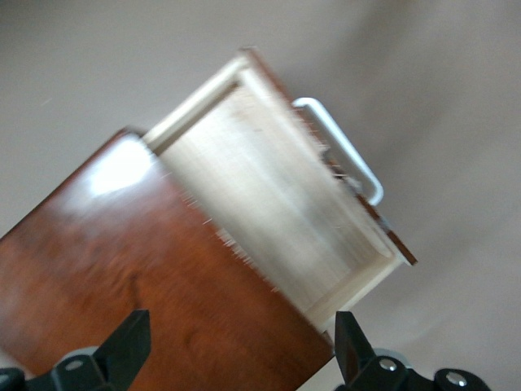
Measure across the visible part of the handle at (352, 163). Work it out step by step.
Physical size ≈ 16.3 cm
Opposite edges: (302, 98), (380, 199)
Apparent size = √((380 − 302)² + (199 − 98)²) = 128 px
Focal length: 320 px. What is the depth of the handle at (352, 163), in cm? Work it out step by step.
Distance = focal length × physical size ÷ apparent size = 320 × 16.3 ÷ 128 = 40.8 cm
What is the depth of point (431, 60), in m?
0.534
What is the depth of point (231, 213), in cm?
42.3
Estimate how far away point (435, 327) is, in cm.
61.1
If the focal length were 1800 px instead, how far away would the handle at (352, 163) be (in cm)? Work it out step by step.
Distance = focal length × physical size ÷ apparent size = 1800 × 16.3 ÷ 128 = 229.2 cm
